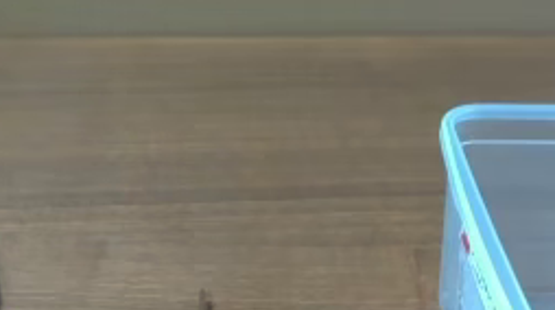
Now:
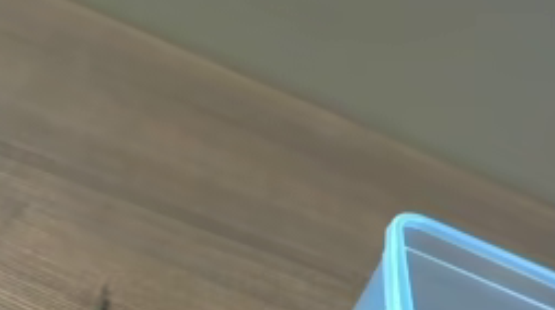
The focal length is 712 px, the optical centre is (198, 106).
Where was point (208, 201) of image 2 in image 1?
[281, 171]
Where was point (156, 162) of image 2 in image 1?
[218, 154]
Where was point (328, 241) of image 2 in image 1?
[414, 161]
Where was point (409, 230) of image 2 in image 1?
[463, 123]
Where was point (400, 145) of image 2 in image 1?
[461, 37]
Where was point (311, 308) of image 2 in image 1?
[415, 234]
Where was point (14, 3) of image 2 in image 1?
[41, 61]
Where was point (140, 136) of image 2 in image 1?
[197, 135]
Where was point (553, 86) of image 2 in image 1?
out of view
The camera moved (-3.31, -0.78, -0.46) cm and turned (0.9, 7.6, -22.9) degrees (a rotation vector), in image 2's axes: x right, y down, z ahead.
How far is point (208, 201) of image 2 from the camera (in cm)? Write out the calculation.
In image 1: (281, 171)
Lens distortion: small
Corrected for the turn = (281, 171) rotated by (-0.9, -7.6, 22.9) degrees = (155, 190)
Disparity in x = 155 − 208 = -53 px
Pixels from centre = 155 − 198 = -43 px
Depth = (focal length × move right − pixels from centre × move ahead) ÷ disparity = (712 × (-3.31) − (-43) × (-0.46)) ÷ (-53) = (-2356.72 − 19.78) ÷ (-53) = -2376.5 ÷ (-53) = 44.8 cm
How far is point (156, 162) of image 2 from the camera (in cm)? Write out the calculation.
In image 1: (218, 154)
Lens distortion: small
Corrected for the turn = (218, 154) rotated by (-0.9, -7.6, 22.9) degrees = (103, 151)
Disparity in x = 103 − 156 = -53 px
Pixels from centre = 103 − 198 = -95 px
Depth = (focal length × move right − pixels from centre × move ahead) ÷ disparity = (712 × (-3.31) − (-95) × (-0.46)) ÷ (-53) = (-2356.72 − 43.7) ÷ (-53) = -2400.42 ÷ (-53) = 45.3 cm
